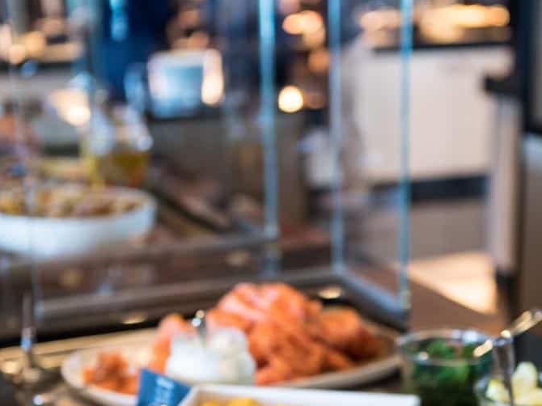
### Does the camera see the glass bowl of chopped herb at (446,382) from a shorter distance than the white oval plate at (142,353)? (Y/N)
Y

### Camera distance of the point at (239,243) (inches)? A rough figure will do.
98 in

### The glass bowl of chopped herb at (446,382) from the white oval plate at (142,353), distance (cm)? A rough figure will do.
42 cm

